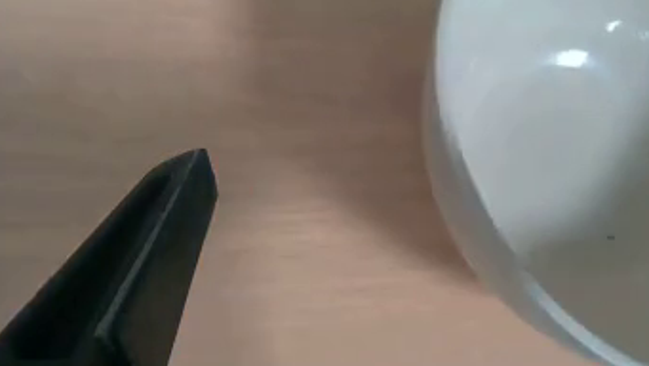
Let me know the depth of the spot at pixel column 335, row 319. It's about 21.3 cm away.
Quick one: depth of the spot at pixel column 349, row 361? Close to 21.1 cm.
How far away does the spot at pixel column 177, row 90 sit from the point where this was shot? It's about 22.0 cm away.
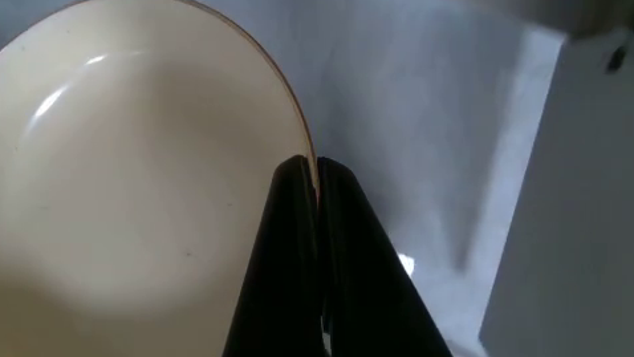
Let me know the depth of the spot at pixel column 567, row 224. It's about 46.7 cm away.
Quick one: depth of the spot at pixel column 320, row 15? Close to 66.7 cm.
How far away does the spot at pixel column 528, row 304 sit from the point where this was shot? It's about 50.6 cm away.
